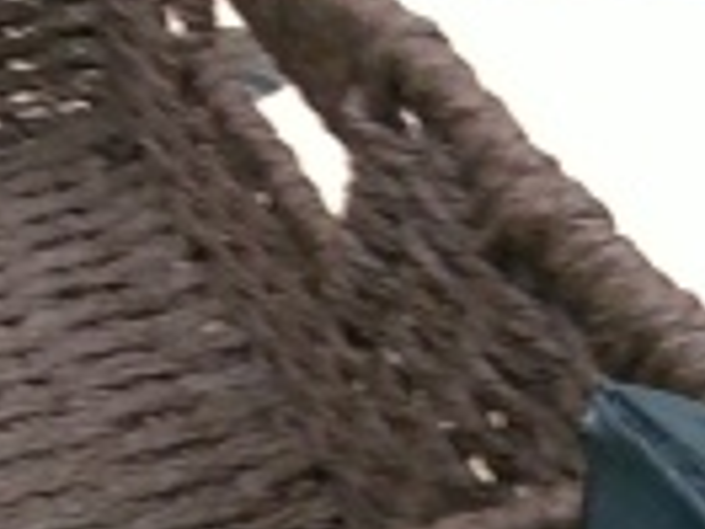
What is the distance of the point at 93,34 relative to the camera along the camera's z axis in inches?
13.41

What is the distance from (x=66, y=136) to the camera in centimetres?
34.1

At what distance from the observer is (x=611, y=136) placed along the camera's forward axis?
381 mm

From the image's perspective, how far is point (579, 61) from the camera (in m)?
0.412

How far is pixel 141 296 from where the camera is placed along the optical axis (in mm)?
279

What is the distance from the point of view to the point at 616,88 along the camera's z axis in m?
0.402

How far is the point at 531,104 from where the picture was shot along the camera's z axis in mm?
392

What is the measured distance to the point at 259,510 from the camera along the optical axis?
240 mm
